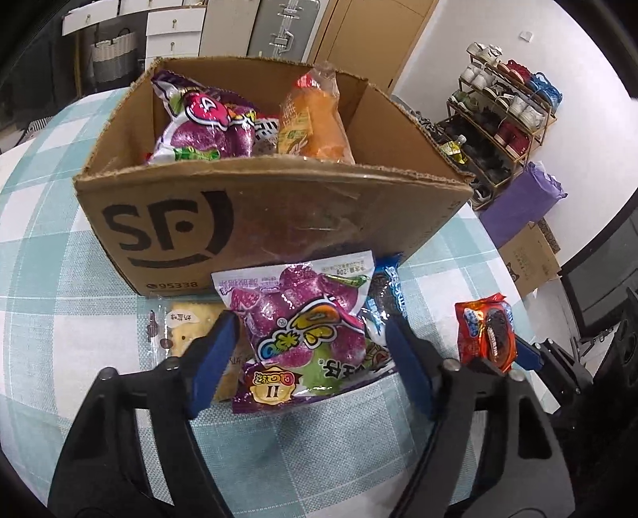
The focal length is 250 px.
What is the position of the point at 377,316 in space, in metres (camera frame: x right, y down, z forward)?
(0.040, 0.042, 0.144)

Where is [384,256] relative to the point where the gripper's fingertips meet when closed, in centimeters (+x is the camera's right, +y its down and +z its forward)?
(5.1, -3.0, 3.4)

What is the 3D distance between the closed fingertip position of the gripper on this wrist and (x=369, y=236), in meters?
0.053

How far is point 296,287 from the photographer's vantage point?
0.351 ft

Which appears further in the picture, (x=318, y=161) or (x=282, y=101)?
(x=282, y=101)

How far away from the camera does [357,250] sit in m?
0.147

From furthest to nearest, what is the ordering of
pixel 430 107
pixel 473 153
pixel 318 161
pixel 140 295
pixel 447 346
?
pixel 430 107 → pixel 473 153 → pixel 447 346 → pixel 140 295 → pixel 318 161

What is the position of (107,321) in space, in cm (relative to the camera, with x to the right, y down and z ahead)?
(-13.4, 4.7, 11.3)

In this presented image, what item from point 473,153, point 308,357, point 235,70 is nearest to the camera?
point 308,357

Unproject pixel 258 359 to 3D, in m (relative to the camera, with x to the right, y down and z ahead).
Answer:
(-0.024, 0.049, 0.100)

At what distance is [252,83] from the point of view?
0.169m

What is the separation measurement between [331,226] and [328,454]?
0.137m

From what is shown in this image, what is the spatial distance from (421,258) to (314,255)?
144 mm

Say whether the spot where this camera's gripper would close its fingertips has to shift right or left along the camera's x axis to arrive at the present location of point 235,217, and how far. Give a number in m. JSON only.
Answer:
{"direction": "left", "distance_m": 0.029}

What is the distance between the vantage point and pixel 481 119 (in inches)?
44.20

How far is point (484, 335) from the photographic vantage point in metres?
0.123

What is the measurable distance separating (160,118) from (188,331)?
0.565 feet

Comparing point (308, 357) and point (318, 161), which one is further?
point (308, 357)

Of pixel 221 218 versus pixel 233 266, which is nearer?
pixel 221 218

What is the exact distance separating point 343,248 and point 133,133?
14.5cm

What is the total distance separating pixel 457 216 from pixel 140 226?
1.171ft

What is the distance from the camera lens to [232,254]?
0.370ft

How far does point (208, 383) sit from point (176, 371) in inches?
0.50

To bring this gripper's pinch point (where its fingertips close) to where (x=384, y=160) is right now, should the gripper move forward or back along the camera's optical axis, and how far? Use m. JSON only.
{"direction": "forward", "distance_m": 0.062}

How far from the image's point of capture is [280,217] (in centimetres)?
9.9

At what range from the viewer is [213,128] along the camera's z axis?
101mm

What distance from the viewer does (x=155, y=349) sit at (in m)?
0.118
